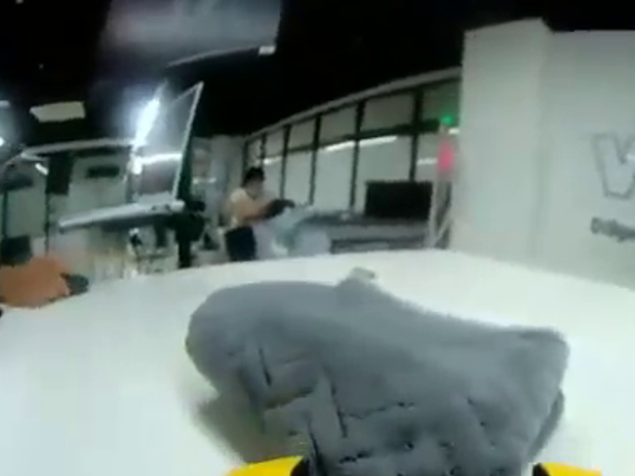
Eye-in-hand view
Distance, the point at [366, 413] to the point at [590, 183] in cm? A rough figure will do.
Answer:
approximately 263 centimetres
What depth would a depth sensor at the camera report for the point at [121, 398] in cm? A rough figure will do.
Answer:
approximately 21 centimetres
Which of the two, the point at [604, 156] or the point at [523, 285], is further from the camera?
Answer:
the point at [604, 156]
